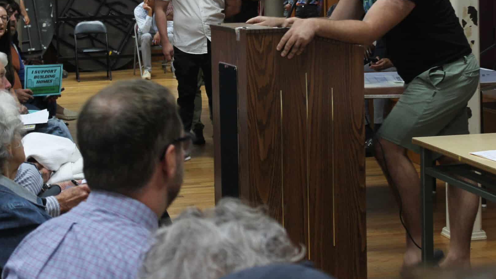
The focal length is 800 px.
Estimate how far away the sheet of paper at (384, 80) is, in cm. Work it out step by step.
Edges: (364, 82), (403, 80)
Actual size ~ 20.5 cm
Size in pixels = sqrt((403 - 364)**2 + (82 - 80)**2) = 39 px
Distance from the camera = focal length * actual size / size in pixels = 800 * 20.5 / 39 = 420.5 cm
